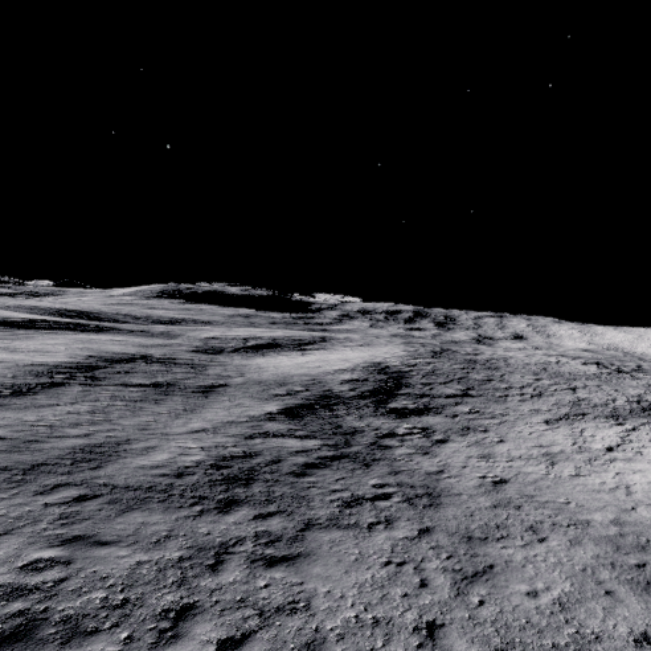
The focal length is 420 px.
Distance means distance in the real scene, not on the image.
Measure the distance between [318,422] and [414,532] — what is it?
33.3 ft

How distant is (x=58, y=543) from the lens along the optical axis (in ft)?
28.4

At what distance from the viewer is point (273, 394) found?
81.4 ft

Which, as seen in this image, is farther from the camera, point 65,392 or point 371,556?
point 65,392

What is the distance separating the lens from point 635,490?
15.0 metres

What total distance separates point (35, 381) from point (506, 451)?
22.1m

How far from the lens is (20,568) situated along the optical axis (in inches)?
307

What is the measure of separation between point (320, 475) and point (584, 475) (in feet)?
35.2

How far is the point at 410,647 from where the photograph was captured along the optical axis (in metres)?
6.84

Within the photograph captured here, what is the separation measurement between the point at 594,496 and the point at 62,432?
18.3 metres

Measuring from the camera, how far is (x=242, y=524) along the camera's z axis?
33.4ft

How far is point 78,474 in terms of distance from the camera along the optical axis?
11.9 metres

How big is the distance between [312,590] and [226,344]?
40537 millimetres

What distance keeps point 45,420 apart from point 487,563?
15.2 meters

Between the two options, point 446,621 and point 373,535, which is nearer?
point 446,621

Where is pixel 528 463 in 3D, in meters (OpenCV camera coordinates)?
(8.54, 5.81, 17.22)

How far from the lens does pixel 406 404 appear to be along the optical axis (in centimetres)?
2524

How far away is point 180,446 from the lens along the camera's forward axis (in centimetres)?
1511

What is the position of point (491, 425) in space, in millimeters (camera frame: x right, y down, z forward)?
(9100, 5473, 22514)

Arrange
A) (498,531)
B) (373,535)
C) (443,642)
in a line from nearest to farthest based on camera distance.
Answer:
(443,642)
(373,535)
(498,531)

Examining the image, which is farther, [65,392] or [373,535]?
[65,392]

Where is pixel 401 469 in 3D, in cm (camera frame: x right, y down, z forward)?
(285, 527, 1548)

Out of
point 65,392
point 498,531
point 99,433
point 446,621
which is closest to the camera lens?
point 446,621
